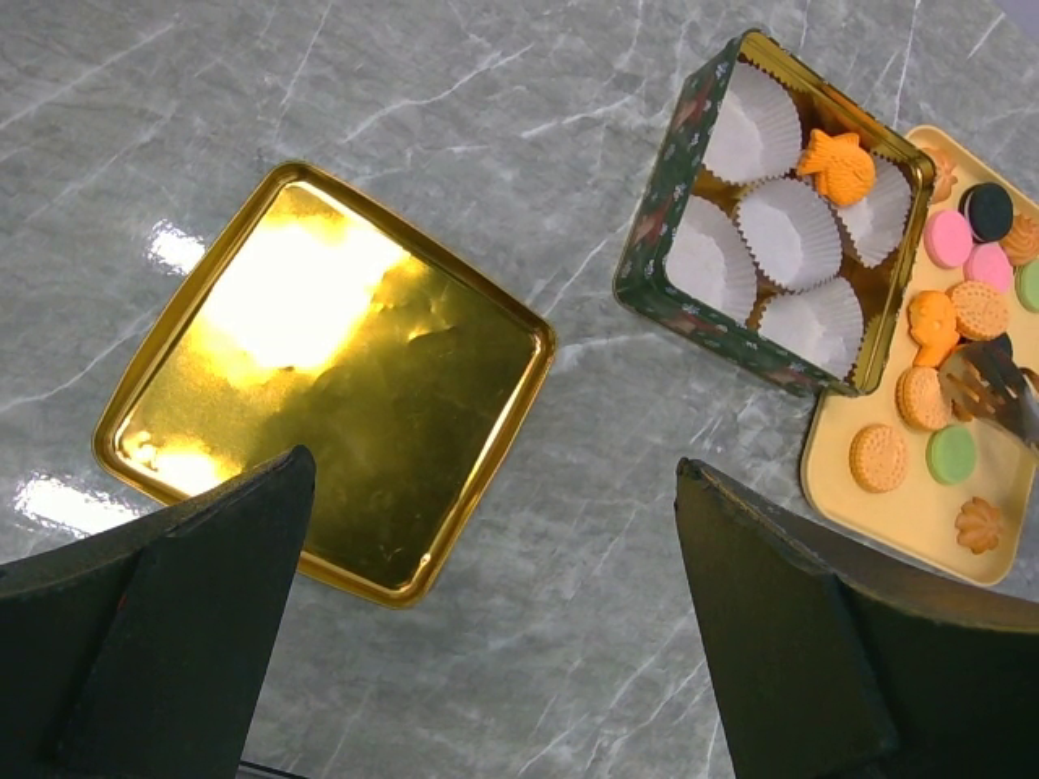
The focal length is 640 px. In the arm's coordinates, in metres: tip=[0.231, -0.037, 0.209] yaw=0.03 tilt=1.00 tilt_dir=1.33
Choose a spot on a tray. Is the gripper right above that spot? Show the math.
Tray: at (330, 331)
Going straight down, the gripper lands at: (363, 448)
Error right in the picture ≈ -0.019 m
Error up in the picture ≈ 0.060 m
Picture right, in the arm's axes = (cos(yaw), sin(yaw)) = (cos(0.03), sin(0.03)) = (1.000, 0.030)
Picture up, in the arm's axes = (-sin(yaw), cos(yaw)) = (-0.030, 1.000)
Move = error right × picture right + error up × picture up = -0.019 × (1.000, 0.030) + 0.060 × (-0.030, 1.000) = (-0.021, 0.059) m
New position = tip + move = (0.231, -0.037) + (-0.021, 0.059) = (0.210, 0.022) m
Length of the move = √((-0.021)² + 0.059²) = 0.063 m
Lined up (within 0.02 m)? 0.063 ≥ 0.02, so no
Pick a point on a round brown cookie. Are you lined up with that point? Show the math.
Round brown cookie: at (879, 455)
Going straight down, the gripper lands at: (363, 448)
Error right in the picture ≈ 0.350 m
Error up in the picture ≈ -0.003 m
Picture right, in the arm's axes = (cos(yaw), sin(yaw)) = (cos(0.03), sin(0.03)) = (1.000, 0.030)
Picture up, in the arm's axes = (-sin(yaw), cos(yaw)) = (-0.030, 1.000)
Move = error right × picture right + error up × picture up = 0.350 × (1.000, 0.030) + (-0.003) × (-0.030, 1.000) = (0.350, 0.007) m
New position = tip + move = (0.231, -0.037) + (0.350, 0.007) = (0.581, -0.030) m
Length of the move = √(0.350² + 0.007²) = 0.350 m
Lined up (within 0.02 m)? 0.350 ≥ 0.02, so no
